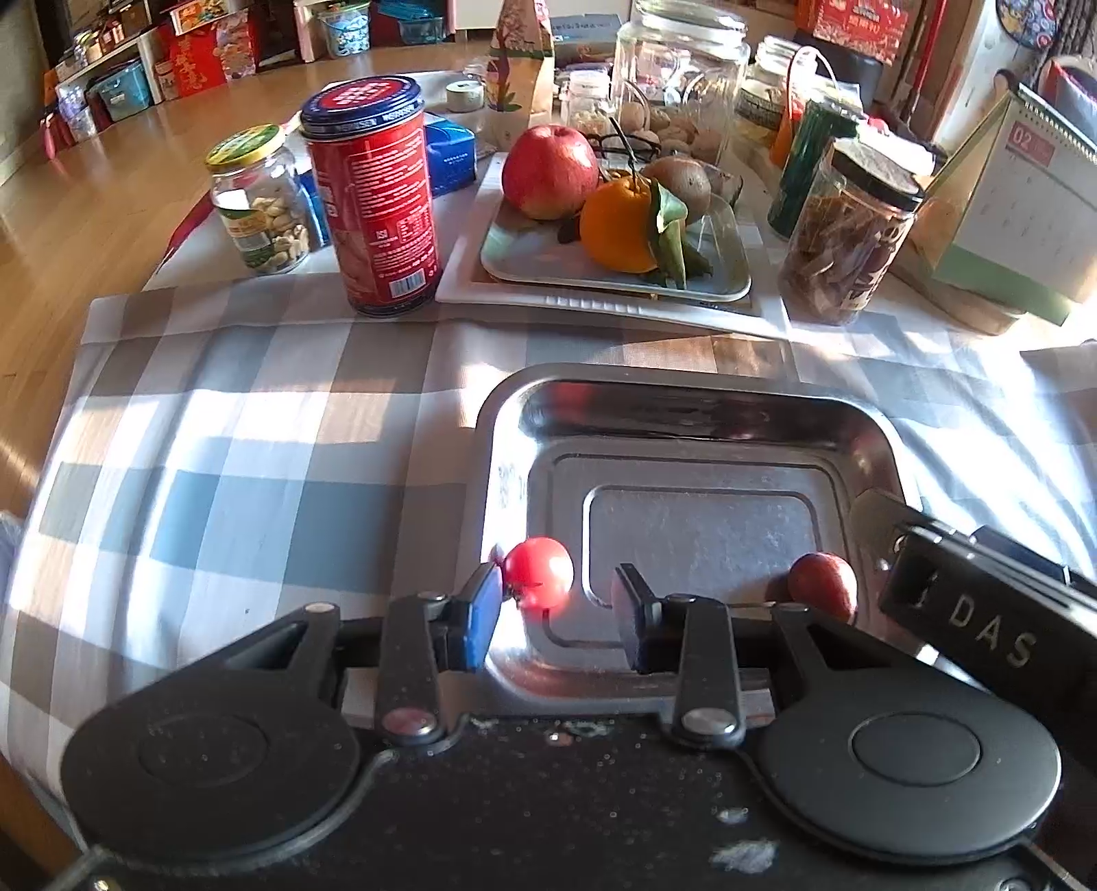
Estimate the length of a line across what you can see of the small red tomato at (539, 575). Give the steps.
True size: about 3.6 cm
Edges: (522, 541), (556, 609)
Size in pixels = sqrt((556 - 522)^2 + (609 - 541)^2) = 76 px
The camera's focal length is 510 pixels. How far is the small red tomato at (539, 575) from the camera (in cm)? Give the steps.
Distance = focal length * true size / size in pixels = 510 * 3.6 / 76 = 24.2 cm
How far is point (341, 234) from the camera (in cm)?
27.8
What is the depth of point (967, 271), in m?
0.34
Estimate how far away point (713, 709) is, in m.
0.06
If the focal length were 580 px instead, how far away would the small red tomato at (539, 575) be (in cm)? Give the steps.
Distance = focal length * true size / size in pixels = 580 * 3.6 / 76 = 27.5 cm
